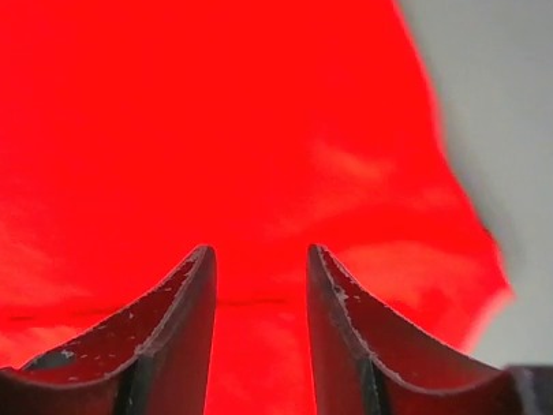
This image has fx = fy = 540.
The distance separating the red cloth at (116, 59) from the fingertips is 116 millimeters.
